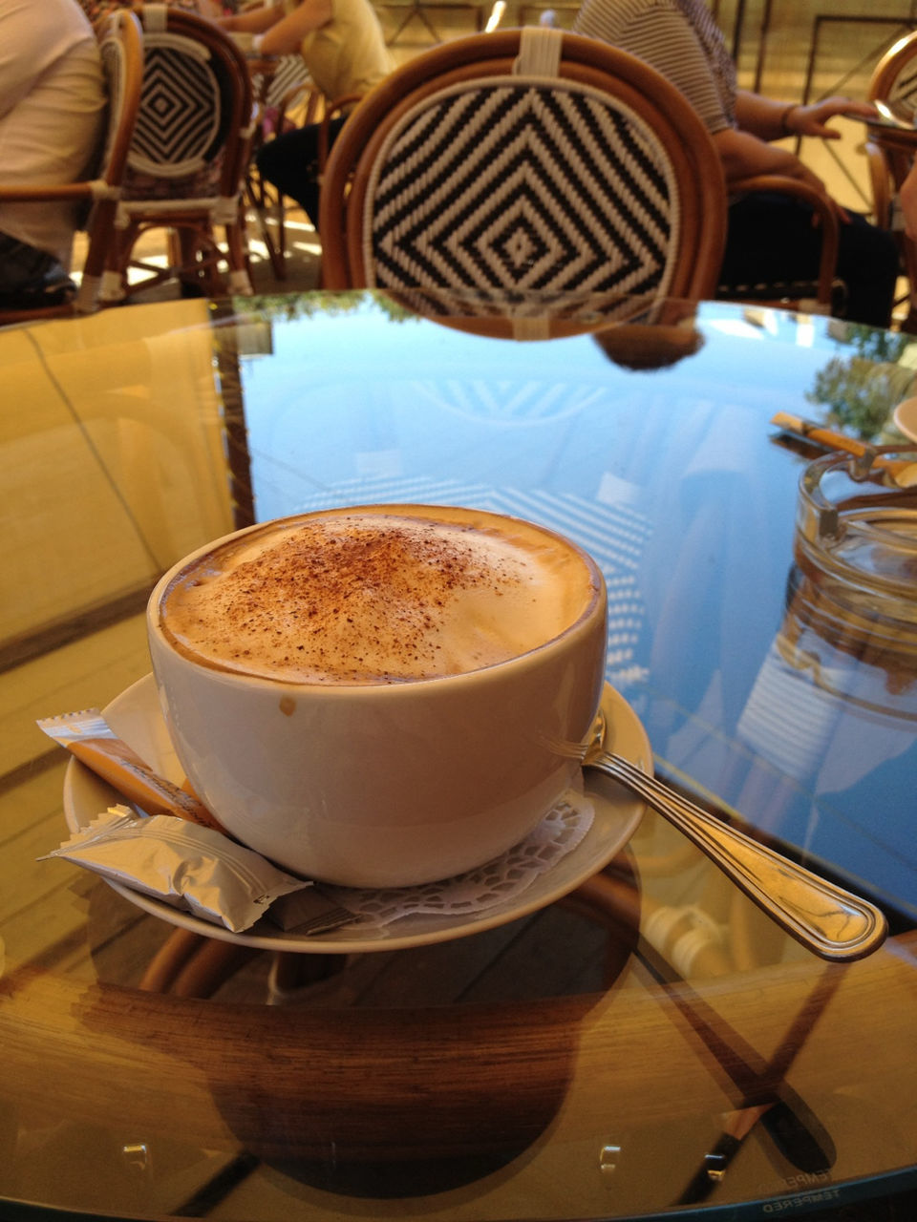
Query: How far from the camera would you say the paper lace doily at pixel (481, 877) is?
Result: About 37.5 centimeters.
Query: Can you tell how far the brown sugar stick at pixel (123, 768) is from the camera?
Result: About 39.6 centimeters.
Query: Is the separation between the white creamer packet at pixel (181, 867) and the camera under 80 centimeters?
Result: Yes.
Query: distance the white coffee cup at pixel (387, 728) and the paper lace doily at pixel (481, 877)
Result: About 5.8 centimeters.
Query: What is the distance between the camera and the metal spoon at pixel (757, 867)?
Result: About 36.4 centimeters.
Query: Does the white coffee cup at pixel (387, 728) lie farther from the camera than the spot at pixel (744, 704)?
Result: No.
